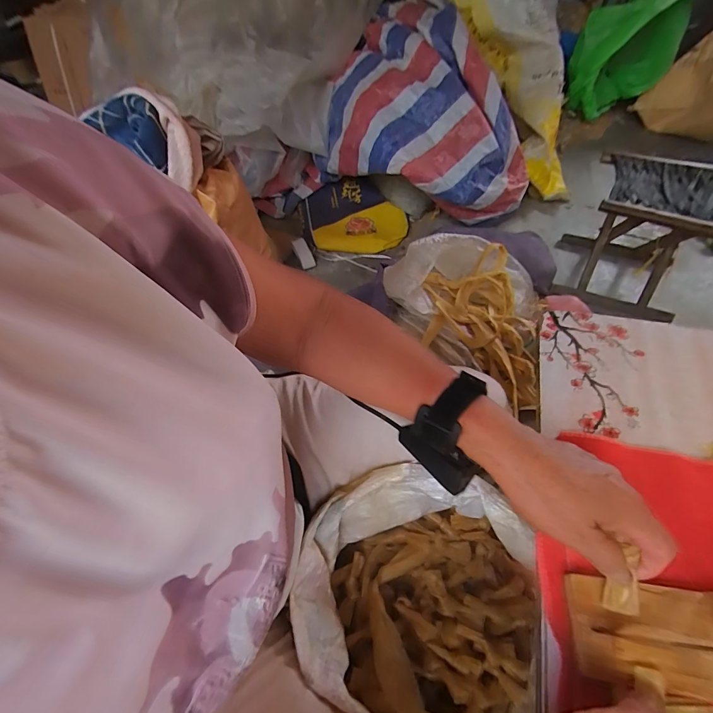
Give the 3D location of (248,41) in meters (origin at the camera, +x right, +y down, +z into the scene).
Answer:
(-0.309, -0.898, 1.047)

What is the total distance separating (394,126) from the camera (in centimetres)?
100.9

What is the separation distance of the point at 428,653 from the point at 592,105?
1.885 meters

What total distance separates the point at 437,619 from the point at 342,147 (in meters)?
1.199

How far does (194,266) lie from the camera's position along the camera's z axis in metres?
0.216

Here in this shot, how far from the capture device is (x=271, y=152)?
122.6cm

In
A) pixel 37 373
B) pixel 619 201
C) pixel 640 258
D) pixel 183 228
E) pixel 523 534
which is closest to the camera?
pixel 37 373

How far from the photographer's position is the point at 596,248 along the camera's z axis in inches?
40.80

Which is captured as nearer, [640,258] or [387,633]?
[387,633]

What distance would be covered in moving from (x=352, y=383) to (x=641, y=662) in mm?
268

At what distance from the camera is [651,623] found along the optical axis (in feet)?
0.829

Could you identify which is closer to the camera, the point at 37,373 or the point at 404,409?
the point at 37,373

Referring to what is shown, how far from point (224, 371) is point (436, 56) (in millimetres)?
1200

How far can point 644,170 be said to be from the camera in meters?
0.948

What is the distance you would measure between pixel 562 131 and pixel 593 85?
17.1 cm

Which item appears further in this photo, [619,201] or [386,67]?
[386,67]

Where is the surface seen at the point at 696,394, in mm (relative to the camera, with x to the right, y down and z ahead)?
(340, 38, 367)

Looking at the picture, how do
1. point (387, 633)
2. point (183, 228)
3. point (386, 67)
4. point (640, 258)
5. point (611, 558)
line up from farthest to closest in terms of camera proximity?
point (640, 258), point (386, 67), point (387, 633), point (611, 558), point (183, 228)

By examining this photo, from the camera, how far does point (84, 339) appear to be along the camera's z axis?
6.24 inches

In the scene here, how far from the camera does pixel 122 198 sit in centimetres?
18.0

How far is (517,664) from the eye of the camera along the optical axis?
1.279ft

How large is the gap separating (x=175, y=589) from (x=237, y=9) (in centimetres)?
142.3

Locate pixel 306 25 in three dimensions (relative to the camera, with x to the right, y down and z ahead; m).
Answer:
(-0.147, -0.985, 1.092)
